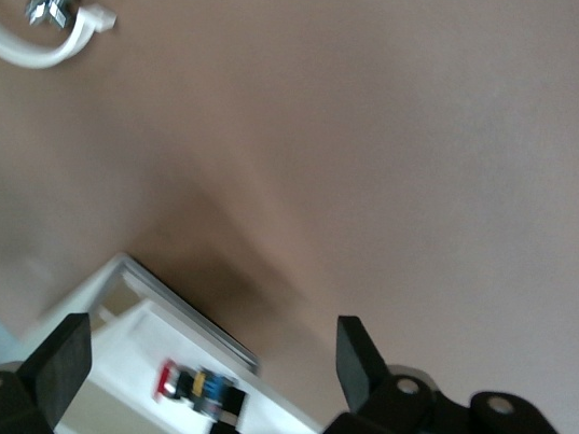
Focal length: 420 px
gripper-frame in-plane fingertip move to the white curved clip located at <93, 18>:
12.3 cm to the left, 18.9 cm up
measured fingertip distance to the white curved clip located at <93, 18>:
32.3 cm
